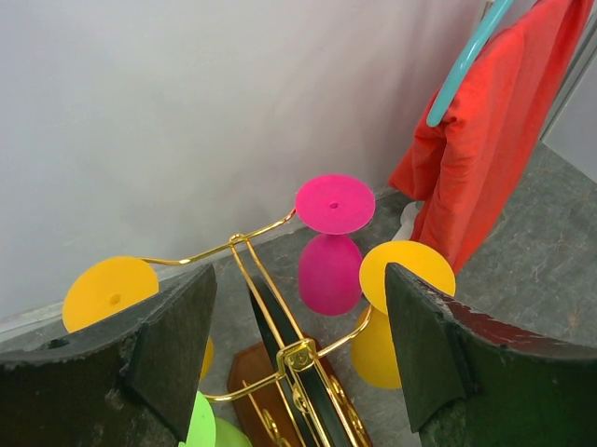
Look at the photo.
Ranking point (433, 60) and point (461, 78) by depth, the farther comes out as point (433, 60).
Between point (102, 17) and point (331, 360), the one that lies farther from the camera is point (331, 360).
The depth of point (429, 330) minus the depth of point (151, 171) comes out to -0.361 m.
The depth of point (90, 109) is 0.372 m.
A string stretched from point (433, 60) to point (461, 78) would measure 0.266 m.
